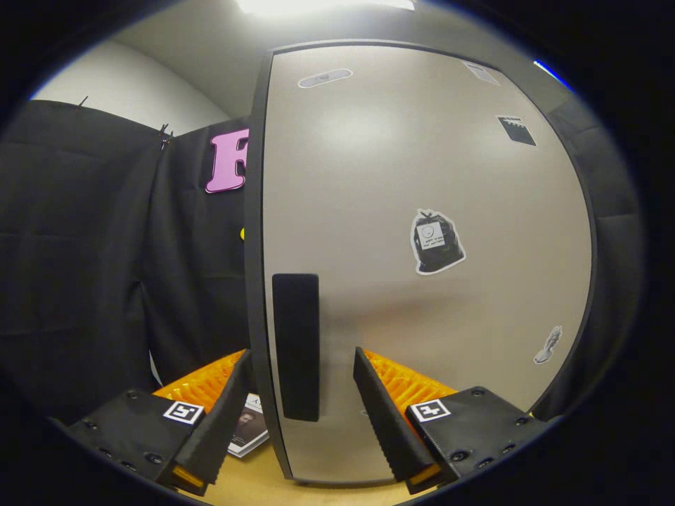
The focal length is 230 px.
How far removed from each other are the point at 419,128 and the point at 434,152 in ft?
0.104

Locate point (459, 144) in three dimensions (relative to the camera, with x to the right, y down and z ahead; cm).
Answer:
(11.7, -11.2, 16.2)

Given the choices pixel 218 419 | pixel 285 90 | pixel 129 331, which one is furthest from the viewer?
pixel 129 331

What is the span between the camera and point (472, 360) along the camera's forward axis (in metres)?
0.158

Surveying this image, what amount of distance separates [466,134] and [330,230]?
0.172 metres

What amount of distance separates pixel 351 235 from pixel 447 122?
0.162 metres

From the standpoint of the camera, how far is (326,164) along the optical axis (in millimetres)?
176

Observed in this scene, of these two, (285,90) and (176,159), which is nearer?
(285,90)

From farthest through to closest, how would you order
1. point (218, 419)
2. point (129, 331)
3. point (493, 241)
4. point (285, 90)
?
1. point (129, 331)
2. point (285, 90)
3. point (493, 241)
4. point (218, 419)

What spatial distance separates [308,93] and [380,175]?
5.34 inches

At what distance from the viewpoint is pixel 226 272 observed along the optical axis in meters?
0.798

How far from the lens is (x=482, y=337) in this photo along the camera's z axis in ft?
0.518

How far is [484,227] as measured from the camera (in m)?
0.160

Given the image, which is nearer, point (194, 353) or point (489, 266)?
point (489, 266)

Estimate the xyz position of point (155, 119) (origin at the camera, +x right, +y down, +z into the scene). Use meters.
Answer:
(-1.488, -1.356, 1.097)

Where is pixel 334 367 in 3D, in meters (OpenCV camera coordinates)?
(0.001, 0.113, 0.172)

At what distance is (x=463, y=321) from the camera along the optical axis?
6.34 inches

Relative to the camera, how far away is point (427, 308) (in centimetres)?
16.5

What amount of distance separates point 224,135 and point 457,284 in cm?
103.8

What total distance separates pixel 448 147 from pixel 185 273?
3.255 feet

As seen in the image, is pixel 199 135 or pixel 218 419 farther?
pixel 199 135

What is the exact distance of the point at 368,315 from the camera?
0.560ft

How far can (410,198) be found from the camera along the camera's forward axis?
0.168 m
